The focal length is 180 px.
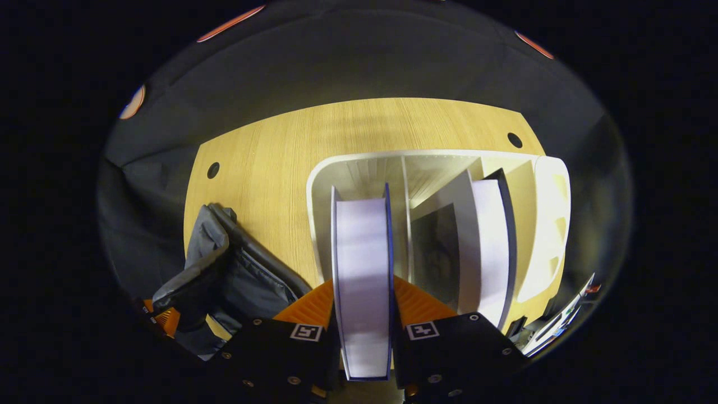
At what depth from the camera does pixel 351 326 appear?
0.333 ft

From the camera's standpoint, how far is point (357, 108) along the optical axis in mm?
375

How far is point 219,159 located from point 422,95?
0.600m

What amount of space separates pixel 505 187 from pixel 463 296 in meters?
0.091

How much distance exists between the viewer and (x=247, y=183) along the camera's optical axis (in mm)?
360

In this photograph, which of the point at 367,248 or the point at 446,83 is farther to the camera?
the point at 446,83

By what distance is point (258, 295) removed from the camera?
0.929 feet

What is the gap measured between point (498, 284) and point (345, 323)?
4.30 inches

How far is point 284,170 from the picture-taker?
35.6cm

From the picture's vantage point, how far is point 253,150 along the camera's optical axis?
380 millimetres

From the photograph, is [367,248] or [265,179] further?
[265,179]

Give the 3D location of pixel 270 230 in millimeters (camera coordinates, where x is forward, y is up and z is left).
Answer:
(331, -55, 184)

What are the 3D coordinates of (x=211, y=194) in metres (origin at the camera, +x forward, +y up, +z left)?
(0.367, 0.038, 0.414)

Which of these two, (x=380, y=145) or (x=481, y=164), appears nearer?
(x=481, y=164)

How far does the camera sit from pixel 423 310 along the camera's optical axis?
0.090m

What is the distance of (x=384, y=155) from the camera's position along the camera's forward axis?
14.5cm

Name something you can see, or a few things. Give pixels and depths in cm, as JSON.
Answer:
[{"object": "schoolbag", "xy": [229, 275], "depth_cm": 29.7}, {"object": "blue-covered book", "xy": [363, 246], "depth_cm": 12.6}]

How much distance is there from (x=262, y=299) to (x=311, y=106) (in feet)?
1.732
